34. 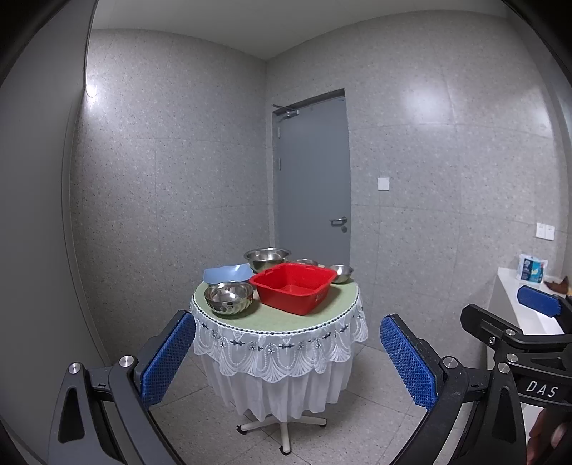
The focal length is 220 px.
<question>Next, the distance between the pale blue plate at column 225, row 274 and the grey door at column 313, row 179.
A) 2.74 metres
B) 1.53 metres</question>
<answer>B)</answer>
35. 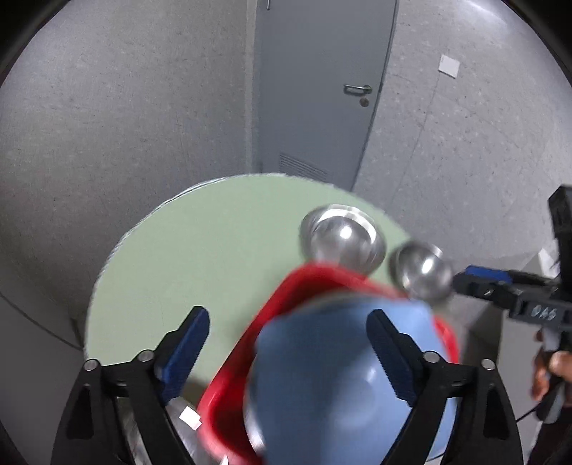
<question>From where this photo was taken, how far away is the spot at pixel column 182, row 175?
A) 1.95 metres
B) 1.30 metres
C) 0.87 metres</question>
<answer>B)</answer>
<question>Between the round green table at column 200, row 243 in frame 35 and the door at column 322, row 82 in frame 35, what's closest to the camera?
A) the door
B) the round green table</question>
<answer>B)</answer>
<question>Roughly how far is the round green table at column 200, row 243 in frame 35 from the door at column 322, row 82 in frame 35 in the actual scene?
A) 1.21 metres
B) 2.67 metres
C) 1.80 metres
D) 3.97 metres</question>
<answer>A)</answer>
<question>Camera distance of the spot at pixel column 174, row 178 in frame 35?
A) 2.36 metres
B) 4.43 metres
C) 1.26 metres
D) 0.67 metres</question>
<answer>C)</answer>
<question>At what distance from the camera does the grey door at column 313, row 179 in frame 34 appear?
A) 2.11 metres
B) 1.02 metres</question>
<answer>A)</answer>
